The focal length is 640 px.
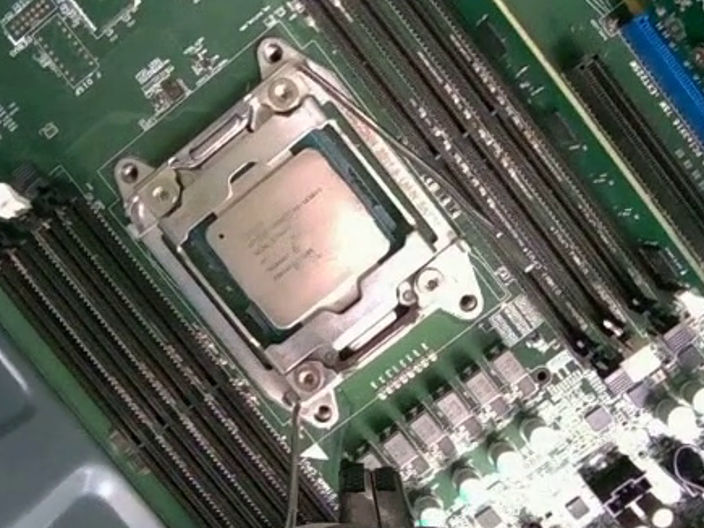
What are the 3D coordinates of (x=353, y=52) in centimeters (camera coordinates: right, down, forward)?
(0.0, -6.2, 19.0)

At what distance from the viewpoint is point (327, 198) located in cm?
18.7

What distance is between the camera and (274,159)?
0.188 metres

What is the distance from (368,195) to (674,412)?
0.112 m

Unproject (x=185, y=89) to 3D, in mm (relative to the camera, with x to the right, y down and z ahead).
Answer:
(-51, -53, 193)

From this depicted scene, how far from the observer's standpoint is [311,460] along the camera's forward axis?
0.665ft

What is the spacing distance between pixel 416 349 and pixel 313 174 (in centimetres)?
6.2

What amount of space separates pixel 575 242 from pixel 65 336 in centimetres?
15.9

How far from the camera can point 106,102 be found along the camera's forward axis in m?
0.194

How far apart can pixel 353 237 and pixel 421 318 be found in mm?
32

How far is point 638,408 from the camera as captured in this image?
0.201 m

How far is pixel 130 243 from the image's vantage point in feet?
0.647

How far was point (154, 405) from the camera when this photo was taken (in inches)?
7.73

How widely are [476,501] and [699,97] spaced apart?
0.136 meters

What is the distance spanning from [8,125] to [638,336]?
0.198 meters

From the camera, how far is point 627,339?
18.4 cm

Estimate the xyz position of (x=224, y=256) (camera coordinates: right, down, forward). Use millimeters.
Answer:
(-38, -2, 189)

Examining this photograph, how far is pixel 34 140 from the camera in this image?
195 mm
